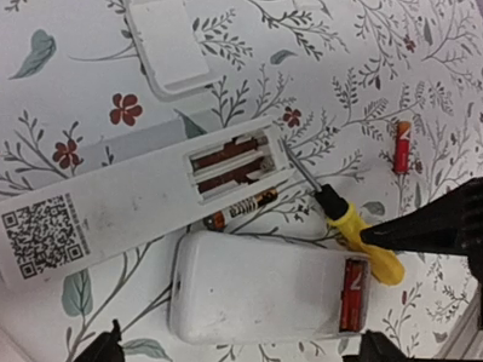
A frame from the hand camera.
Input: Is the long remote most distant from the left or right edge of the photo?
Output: right
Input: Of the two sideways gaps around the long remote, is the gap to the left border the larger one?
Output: no
